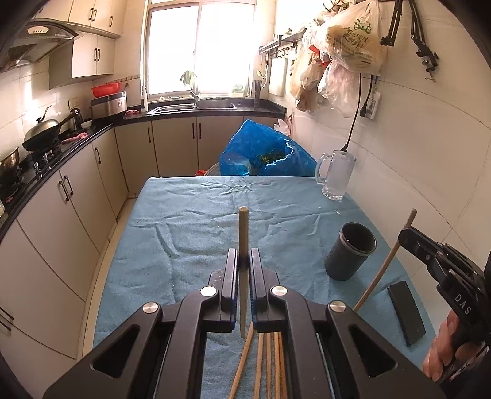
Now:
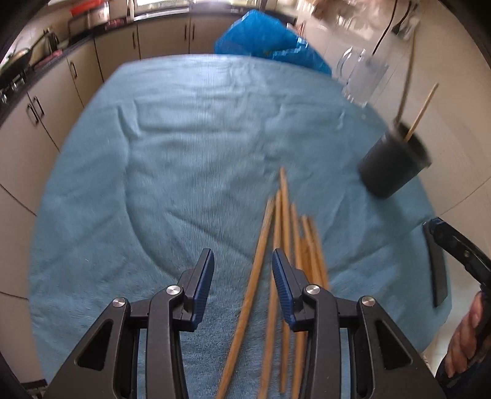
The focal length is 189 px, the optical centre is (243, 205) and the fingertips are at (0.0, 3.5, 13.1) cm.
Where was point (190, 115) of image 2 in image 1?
[208, 240]
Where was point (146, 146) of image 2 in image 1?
[183, 263]
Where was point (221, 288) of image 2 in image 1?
[232, 342]
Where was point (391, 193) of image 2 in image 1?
[350, 275]
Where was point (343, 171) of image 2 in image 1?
[313, 267]
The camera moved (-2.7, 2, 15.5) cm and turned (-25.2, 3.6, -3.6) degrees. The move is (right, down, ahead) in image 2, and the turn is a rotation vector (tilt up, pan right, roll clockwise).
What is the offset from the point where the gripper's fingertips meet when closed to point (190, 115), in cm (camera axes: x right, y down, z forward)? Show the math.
In image 1: (208, 240)
Lens distortion: too large to triangulate
Depth by eye ≈ 24.0 cm
Right of the camera ≈ -7.6 cm
Down from the camera ≈ -12.9 cm
From the fingertips = (right, down, depth) - fingertips = (-7.6, -12.9, 24.0) - (0.0, 3.5, 13.1) = (-7.6, -16.4, 10.9) cm
Would closing now pinch that exact spot? no
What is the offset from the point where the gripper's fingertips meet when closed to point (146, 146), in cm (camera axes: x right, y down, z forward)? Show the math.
In image 1: (183, 263)
Lens distortion: too large to triangulate
Depth by eye ≈ 20.3 cm
Right of the camera ≈ -12.0 cm
Down from the camera ≈ -7.3 cm
From the fingertips = (right, down, depth) - fingertips = (-12.0, -7.3, 20.3) - (0.0, 3.5, 13.1) = (-12.0, -10.8, 7.2) cm
Would closing now pinch that exact spot? no
